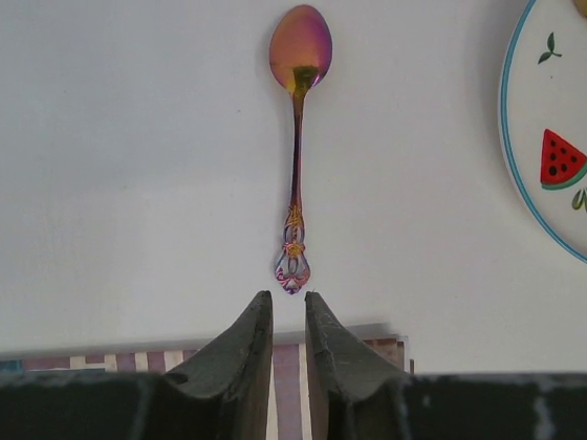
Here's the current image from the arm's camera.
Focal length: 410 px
Moving the plate located at (561, 109) away from the photo's centre by pulling: which side is the puller on, left or right?

right

Assuming grippers parked at each side edge of the image and the closer one picks things up, will the right gripper pick up the plate located at (561, 109)?

yes

